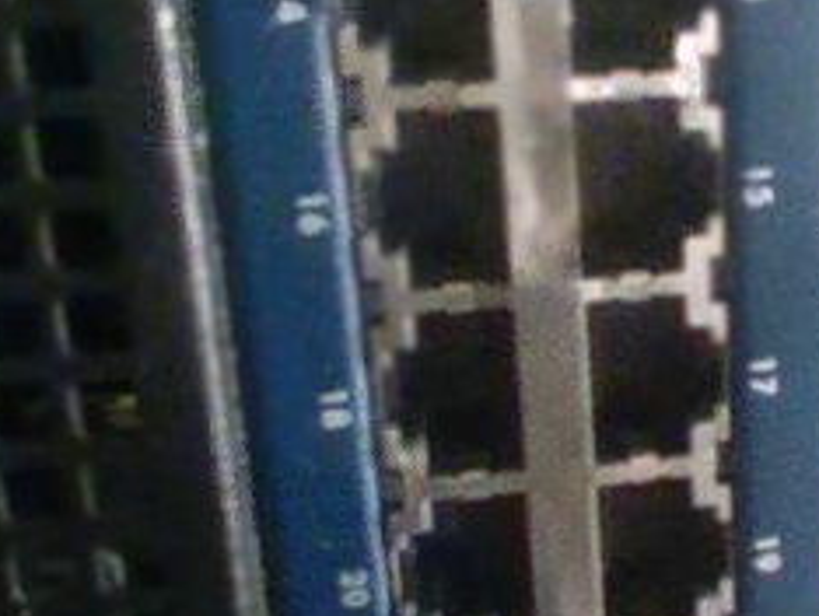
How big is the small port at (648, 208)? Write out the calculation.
True size ≈ 1.2 cm
Endpoints: (643, 104), (652, 272)
Apparent size = √((652 - 643)² + (272 - 104)²) = 168 px
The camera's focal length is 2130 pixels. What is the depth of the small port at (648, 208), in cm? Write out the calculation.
Distance = focal length · true size / apparent size = 2130 · 1.2 / 168 = 15.2 cm
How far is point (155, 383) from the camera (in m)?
0.14
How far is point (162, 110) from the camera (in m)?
0.13
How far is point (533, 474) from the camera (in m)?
0.16
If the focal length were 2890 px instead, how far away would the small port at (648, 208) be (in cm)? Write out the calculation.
Distance = focal length · true size / apparent size = 2890 · 1.2 / 168 = 20.6 cm
